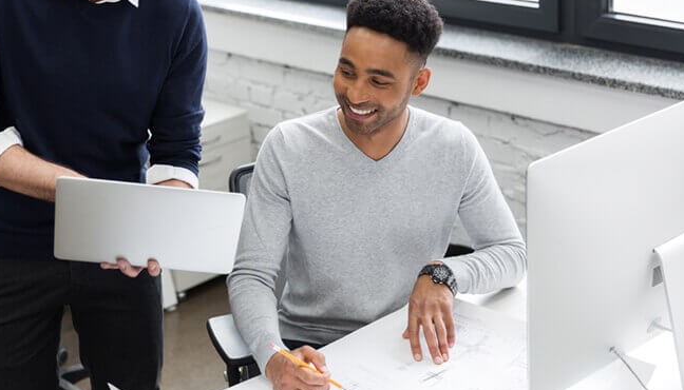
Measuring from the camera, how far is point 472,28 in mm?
2888

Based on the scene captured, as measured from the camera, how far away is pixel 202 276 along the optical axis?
132 inches

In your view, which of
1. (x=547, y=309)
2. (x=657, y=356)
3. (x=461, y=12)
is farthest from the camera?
(x=461, y=12)

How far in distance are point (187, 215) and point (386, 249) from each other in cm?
42

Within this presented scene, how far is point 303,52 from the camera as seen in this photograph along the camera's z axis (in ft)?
10.3

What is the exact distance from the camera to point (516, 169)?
108 inches

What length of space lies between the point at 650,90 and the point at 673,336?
101cm

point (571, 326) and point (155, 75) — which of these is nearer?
point (571, 326)

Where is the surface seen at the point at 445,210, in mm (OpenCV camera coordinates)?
(189, 28, 1860)

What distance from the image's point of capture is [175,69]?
1.88 metres

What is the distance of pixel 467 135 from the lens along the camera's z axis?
73.7 inches

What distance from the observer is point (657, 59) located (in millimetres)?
2534

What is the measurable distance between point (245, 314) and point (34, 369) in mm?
461

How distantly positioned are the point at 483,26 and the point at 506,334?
1.36 metres

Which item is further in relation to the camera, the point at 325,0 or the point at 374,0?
the point at 325,0

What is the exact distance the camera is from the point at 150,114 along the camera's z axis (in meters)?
1.87

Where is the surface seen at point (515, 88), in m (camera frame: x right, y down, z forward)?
(0.45, -0.28, 2.63)

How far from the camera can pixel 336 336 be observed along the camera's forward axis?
186 centimetres

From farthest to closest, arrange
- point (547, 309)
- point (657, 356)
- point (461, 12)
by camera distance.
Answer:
point (461, 12) → point (657, 356) → point (547, 309)

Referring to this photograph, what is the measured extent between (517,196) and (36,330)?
1394 mm

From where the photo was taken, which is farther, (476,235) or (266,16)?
(266,16)

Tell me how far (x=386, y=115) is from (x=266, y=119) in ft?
5.36

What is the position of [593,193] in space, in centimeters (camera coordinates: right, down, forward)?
(33, 0, 135)
